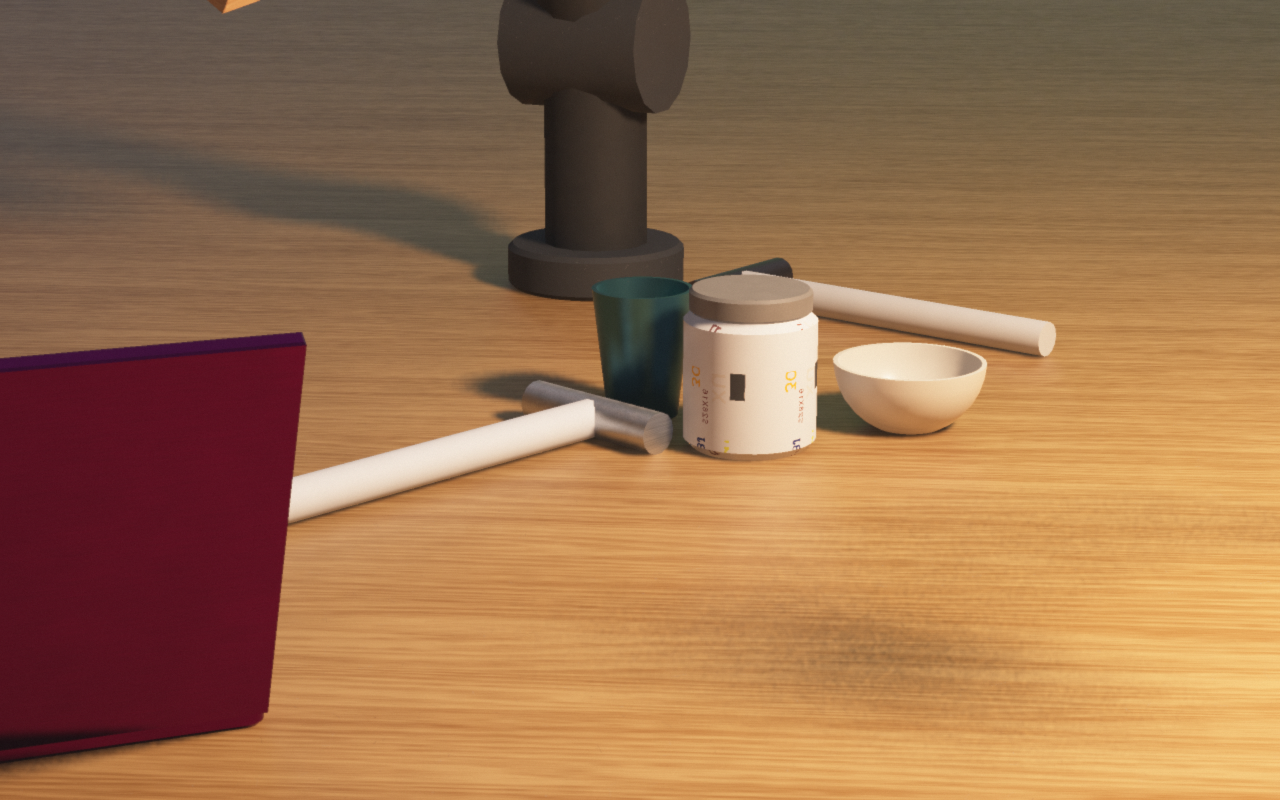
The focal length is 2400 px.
Between the hammer located at <916, 314> and the bowl located at <909, 397>, the more distant from the lens is the hammer.
The surface at <813, 432> and the cup located at <642, 339> sit about 0.13 metres from each other.
The cup located at <642, 339> has a depth from the camera of 1.54 metres.
Straight-line distance, the hammer located at <916, 314> to the bowl located at <909, 397>: 0.28 metres.
From the surface at <1071, 477> to the surface at <979, 98> it is 1.57 metres.
As the crow flies, the surface at <267, 502> to the surface at <635, 441> is 0.52 metres.
The estimated depth of the surface at <26, 94> from the camera is 2.98 metres.
Of the surface at <979, 98> and the surface at <267, 502>, the more distant from the viewpoint is the surface at <979, 98>.
